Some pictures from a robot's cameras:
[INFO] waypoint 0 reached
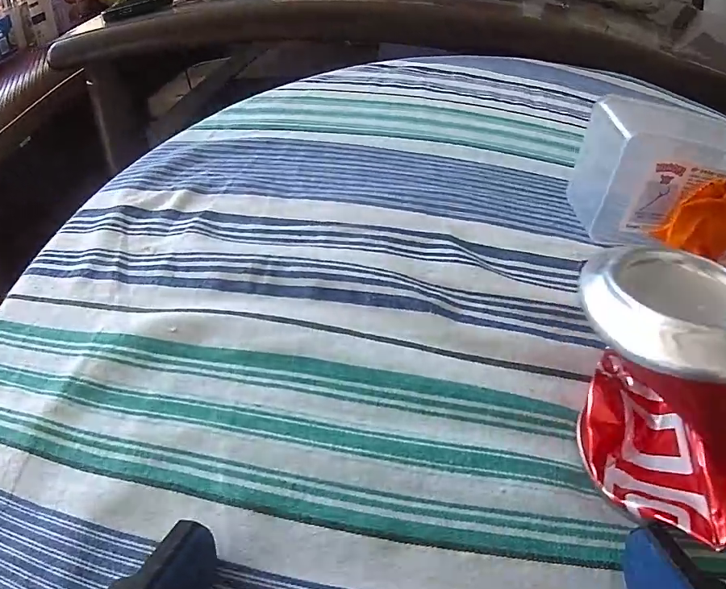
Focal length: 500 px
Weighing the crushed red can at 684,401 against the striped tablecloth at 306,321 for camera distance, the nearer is the crushed red can.
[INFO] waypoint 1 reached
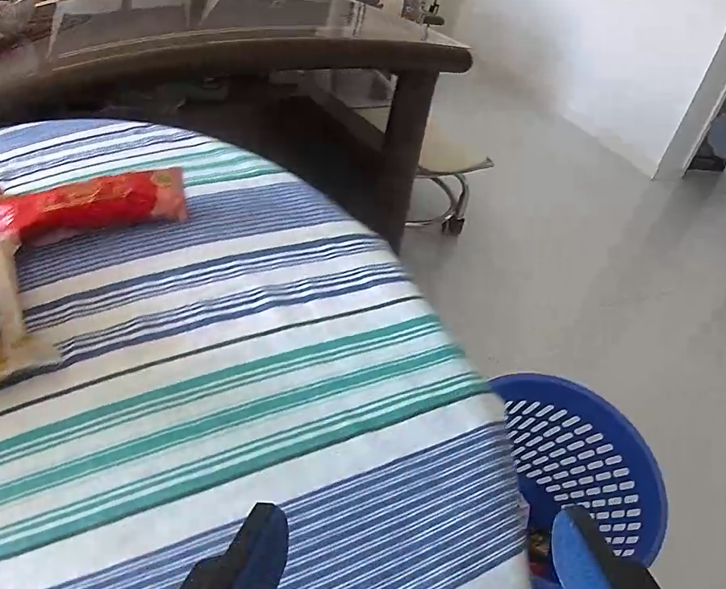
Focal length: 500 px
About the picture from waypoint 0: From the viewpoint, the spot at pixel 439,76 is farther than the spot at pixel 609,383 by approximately 21cm.
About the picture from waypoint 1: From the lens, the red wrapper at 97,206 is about 24cm away.
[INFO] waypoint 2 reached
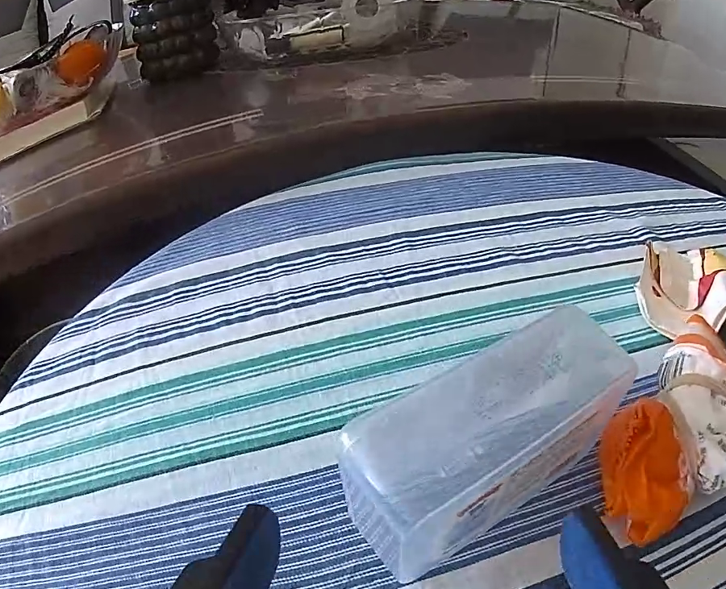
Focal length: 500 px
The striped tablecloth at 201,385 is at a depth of 21cm.
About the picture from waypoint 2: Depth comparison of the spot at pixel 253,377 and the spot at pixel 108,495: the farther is the spot at pixel 253,377.
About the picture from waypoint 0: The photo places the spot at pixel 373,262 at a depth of 18cm.
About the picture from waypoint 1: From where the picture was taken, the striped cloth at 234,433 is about 18cm away.
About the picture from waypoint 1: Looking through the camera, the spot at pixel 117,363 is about 20cm away.
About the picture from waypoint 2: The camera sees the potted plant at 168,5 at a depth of 47cm.
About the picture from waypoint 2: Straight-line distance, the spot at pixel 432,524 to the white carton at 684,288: 20cm.
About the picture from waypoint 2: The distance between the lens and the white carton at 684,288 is 22cm.
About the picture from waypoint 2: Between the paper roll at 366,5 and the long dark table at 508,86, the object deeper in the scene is the paper roll.
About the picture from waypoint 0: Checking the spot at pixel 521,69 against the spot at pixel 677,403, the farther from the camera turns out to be the spot at pixel 521,69.
